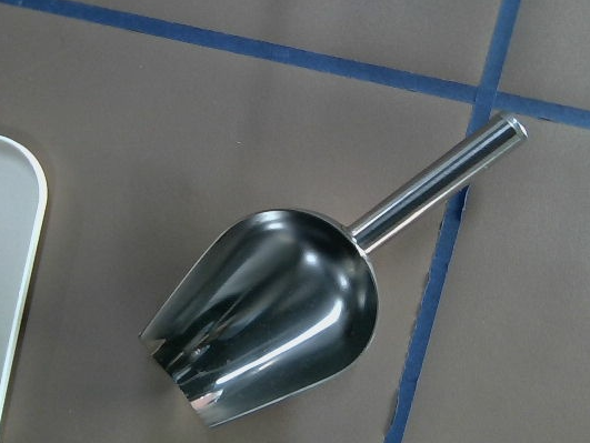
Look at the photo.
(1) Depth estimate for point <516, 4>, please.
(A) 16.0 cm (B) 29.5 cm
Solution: (B)
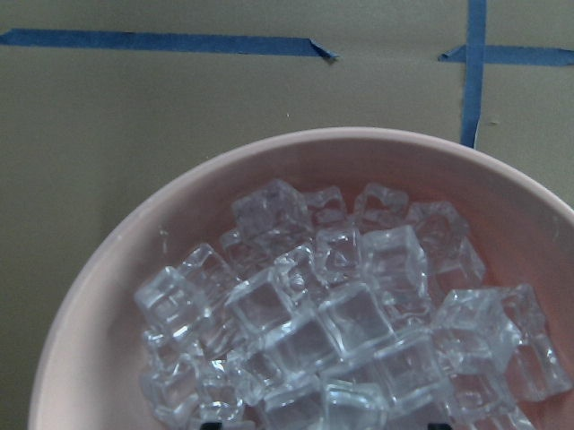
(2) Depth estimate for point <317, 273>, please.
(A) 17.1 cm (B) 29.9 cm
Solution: (A)
